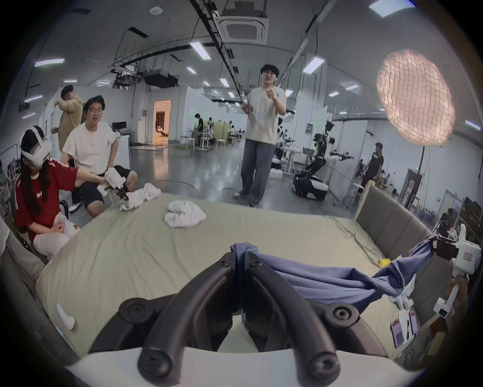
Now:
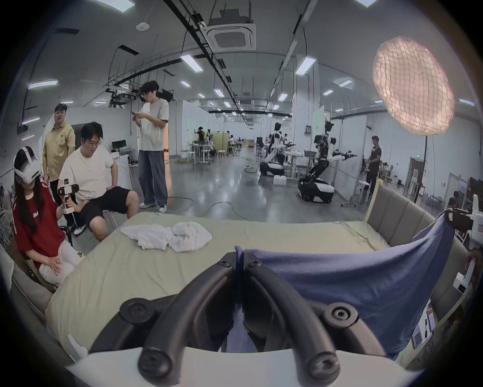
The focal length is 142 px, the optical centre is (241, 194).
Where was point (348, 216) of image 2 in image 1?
[339, 214]
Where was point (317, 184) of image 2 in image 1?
[311, 181]
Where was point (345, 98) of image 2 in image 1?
[350, 101]
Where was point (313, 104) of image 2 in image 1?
[316, 104]
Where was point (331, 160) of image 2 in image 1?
[327, 159]
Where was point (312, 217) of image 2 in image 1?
[304, 212]
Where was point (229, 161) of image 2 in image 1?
[227, 151]
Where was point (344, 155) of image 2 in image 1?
[341, 156]
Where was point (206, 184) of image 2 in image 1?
[203, 171]
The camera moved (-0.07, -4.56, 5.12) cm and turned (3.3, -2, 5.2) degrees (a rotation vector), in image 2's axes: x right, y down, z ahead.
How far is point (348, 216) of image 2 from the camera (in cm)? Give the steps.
Match in image 1: (339, 214)
Lens distortion: too large to triangulate
Depth ≈ 195.9 cm
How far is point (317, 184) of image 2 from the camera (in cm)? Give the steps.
Match in image 1: (311, 181)
Lens distortion: too large to triangulate
Depth ≈ 235.0 cm
